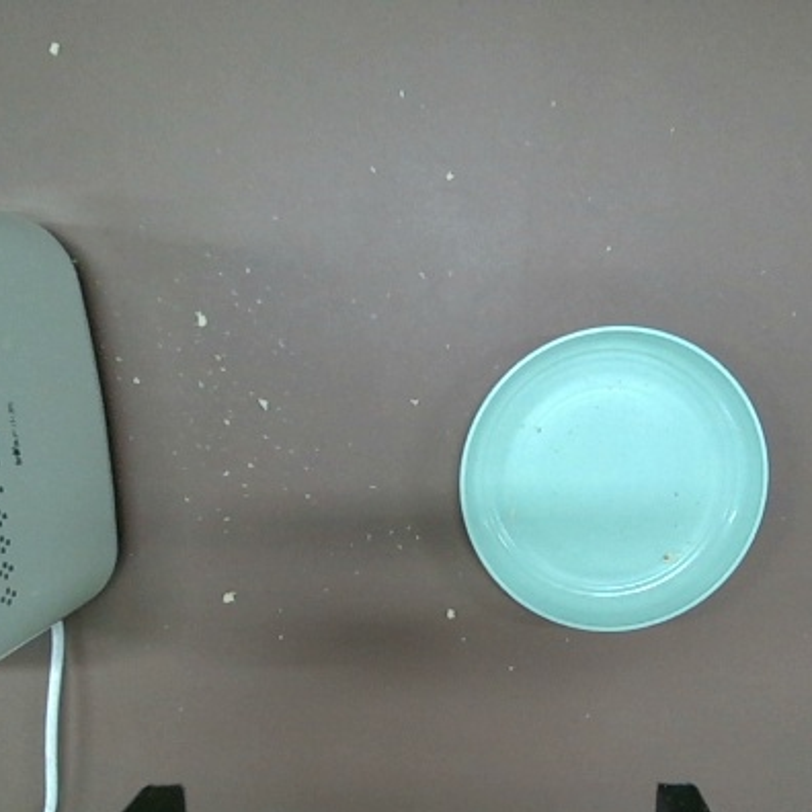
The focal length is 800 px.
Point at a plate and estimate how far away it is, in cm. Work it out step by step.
Position in the image: (616, 456)
Endpoints: (504, 589), (723, 370)
Apparent span = √((723 - 504)² + (589 - 370)²) = 310 px
True span ≈ 19.9 cm
Depth = focal length · true span / apparent span = 800 · 19.9 / 310 = 51.4 cm
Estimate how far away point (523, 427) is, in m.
0.52
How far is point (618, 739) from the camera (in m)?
0.57
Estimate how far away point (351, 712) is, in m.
0.56
